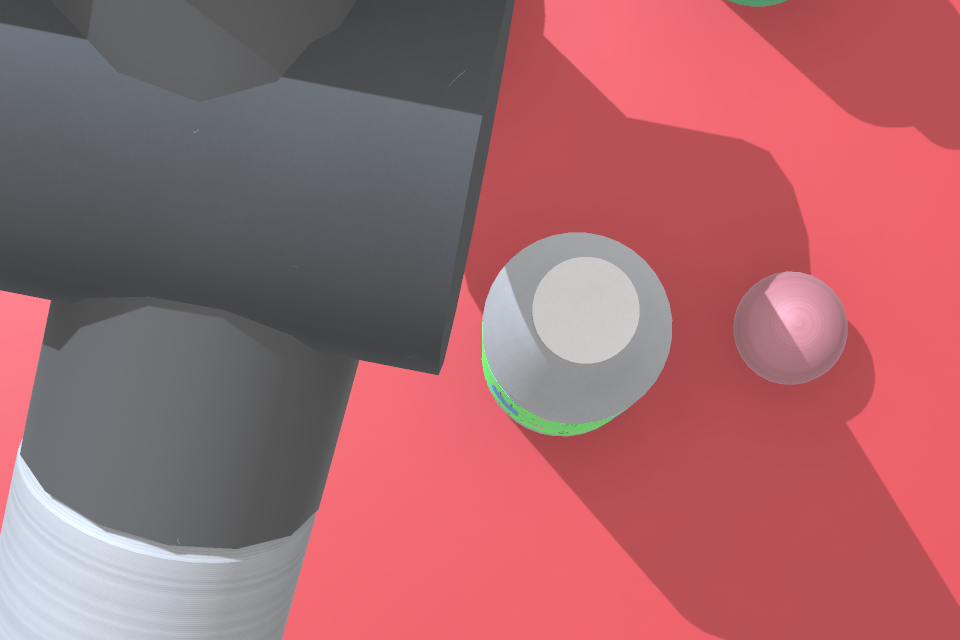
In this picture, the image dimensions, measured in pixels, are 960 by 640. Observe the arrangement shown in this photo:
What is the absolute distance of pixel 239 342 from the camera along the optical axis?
1.230 feet

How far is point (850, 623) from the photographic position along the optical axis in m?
0.792

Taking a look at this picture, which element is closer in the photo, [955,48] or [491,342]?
[491,342]

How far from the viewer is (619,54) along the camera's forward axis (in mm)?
810

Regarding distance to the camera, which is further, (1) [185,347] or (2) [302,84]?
(1) [185,347]

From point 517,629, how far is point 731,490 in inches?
3.60

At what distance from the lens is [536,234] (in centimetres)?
80.4

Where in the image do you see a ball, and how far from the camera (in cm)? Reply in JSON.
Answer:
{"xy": [790, 328], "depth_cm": 76.1}

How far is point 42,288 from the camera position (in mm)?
379

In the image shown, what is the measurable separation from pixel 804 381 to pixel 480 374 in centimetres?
11.6

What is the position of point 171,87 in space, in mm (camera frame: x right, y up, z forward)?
(-49, 37, 351)

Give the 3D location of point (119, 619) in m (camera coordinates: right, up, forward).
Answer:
(-0.064, -0.054, 0.396)

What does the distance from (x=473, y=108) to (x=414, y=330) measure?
0.129 feet

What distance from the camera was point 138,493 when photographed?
386 millimetres

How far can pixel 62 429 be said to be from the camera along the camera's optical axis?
38.9 cm

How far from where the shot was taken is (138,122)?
13.83 inches

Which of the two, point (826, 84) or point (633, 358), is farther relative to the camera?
point (826, 84)

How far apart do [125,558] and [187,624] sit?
0.058ft
